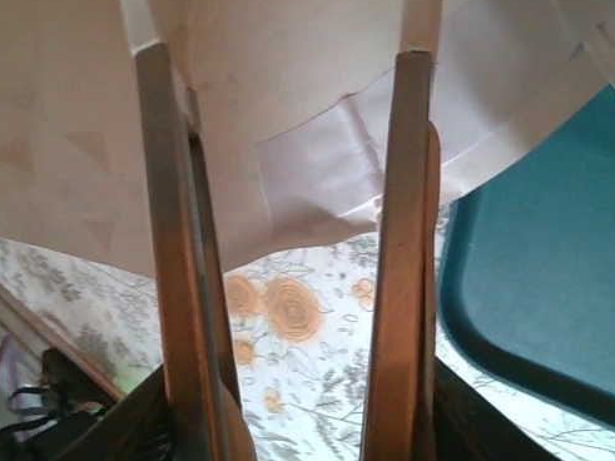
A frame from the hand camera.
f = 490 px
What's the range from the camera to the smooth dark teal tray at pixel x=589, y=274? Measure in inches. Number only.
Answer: 7.7
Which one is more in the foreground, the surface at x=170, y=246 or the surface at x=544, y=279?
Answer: surface at x=170, y=246
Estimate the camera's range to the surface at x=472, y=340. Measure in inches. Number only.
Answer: 8.9
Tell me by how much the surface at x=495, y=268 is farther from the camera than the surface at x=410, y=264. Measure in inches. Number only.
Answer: 5.4
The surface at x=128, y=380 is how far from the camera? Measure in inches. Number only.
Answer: 15.7
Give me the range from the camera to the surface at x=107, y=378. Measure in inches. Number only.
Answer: 16.4
